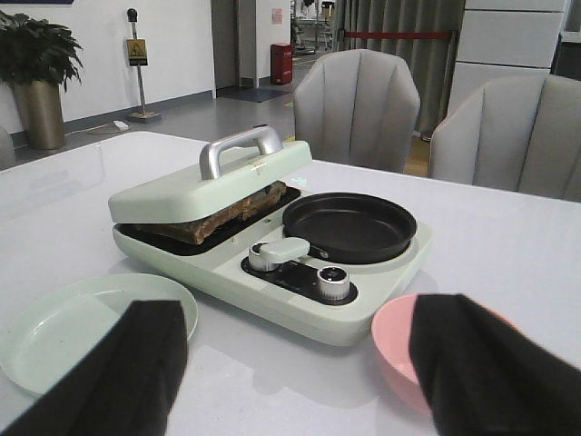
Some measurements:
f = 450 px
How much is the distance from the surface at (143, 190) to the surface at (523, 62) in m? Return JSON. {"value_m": 2.915}
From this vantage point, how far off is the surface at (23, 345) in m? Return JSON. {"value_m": 0.443}
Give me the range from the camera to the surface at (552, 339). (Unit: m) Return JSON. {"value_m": 0.478}
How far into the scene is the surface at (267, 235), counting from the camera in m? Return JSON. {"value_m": 0.547}
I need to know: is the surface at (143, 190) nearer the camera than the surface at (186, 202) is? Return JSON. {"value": false}
